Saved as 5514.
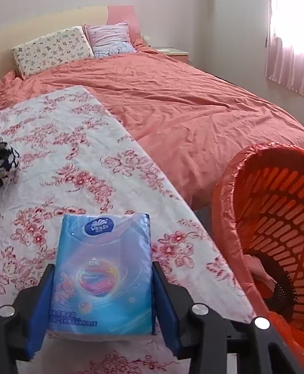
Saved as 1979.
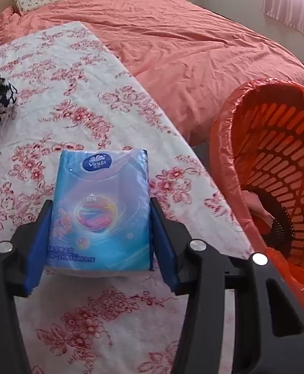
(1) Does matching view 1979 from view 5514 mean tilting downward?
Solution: Yes.
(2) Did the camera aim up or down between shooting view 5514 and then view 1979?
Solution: Down.
